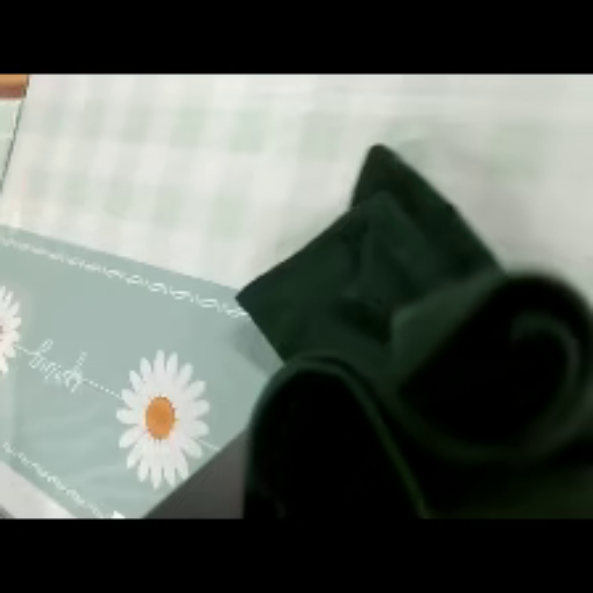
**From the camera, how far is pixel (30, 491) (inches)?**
26.5 inches.

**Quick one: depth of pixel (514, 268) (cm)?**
38.3 centimeters.

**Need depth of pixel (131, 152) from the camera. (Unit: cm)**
64.2 centimeters.

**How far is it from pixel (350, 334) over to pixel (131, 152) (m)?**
0.352 meters.

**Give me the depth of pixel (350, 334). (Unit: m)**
0.423 meters.

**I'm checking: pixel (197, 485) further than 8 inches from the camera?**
No.

